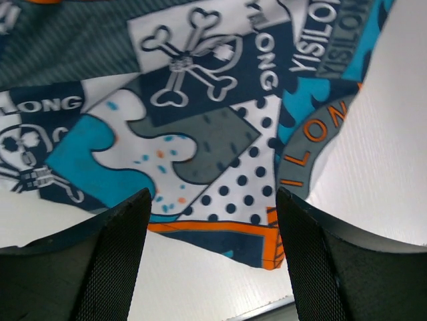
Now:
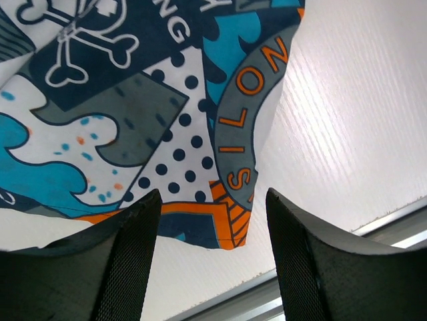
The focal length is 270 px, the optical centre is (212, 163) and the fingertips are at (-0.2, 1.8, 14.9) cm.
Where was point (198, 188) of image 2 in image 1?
[254, 212]
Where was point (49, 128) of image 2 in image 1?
[136, 139]
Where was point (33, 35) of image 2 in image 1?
[143, 59]
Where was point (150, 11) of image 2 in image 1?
[252, 63]
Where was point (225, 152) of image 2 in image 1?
[285, 184]
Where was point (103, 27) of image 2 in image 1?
[214, 67]
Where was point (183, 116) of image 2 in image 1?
[253, 149]
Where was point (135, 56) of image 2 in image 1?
[229, 94]
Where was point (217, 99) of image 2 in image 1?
[285, 140]
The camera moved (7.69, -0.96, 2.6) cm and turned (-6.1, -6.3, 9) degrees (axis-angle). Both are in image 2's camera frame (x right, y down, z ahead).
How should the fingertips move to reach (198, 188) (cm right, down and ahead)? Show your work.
In image 1: (254, 212)
Lens distortion: small
Corrected for the turn = (254, 212) rotated by (6.1, 6.3, -9) degrees = (289, 174)
Parallax in x = 289 - 198 = 91 px
Pixels from centre = 289 - 212 = 77 px
Depth = (focal length × move right - pixels from centre × move ahead) / parallax = (270 × 7.69 - 77 × 2.6) / 91 = (2076.3 - 200.2) / 91 = 1876.1 / 91 = 20.6 cm
Right of the camera = (x - centre x) × depth / focal length = (198 - 212) × 20.6 / 270 = -1.1 cm
Down from the camera = (y - centre y) × depth / focal length = (188 - 163) × 20.6 / 270 = 1.9 cm
Offset = (right, down, depth) - fingertips = (-1.1, 1.9, 20.6) - (-0.2, 1.8, 14.9) = (-0.9, 0.1, 5.7) cm
Between the fingers? no
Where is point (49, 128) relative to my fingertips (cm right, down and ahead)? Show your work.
In image 1: (136, 139)
Lens distortion: small
Corrected for the turn = (136, 139) rotated by (6.1, 6.3, -9) degrees = (161, 121)
Parallax in x = 161 - 49 = 112 px
Pixels from centre = 161 - 212 = -51 px
Depth = (focal length × move right - pixels from centre × move ahead) / parallax = (270 × 7.69 - (-51) × 2.6) / 112 = (2076.3 - (-132.6)) / 112 = 2208.9 / 112 = 19.7 cm
Right of the camera = (x - centre x) × depth / focal length = (49 - 212) × 19.7 / 270 = -11.9 cm
Down from the camera = (y - centre y) × depth / focal length = (128 - 163) × 19.7 / 270 = -2.6 cm
Offset = (right, down, depth) - fingertips = (-11.9, -2.6, 19.7) - (-0.2, 1.8, 14.9) = (-11.7, -4.4, 4.8) cm
Between the fingers? no
